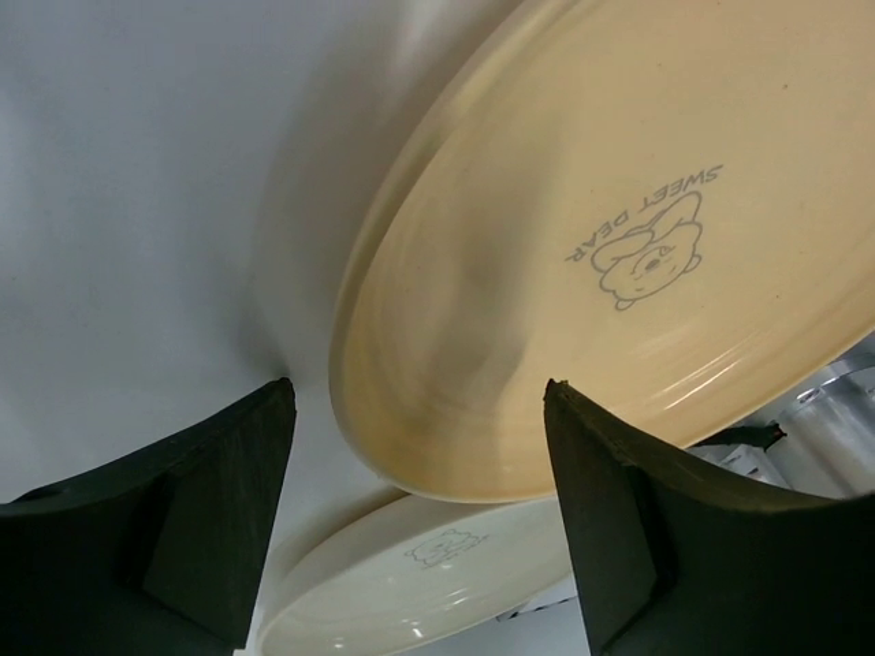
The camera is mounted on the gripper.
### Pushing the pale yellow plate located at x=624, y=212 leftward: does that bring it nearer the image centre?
Yes.

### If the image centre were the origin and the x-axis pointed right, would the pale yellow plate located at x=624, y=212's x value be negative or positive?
Positive.

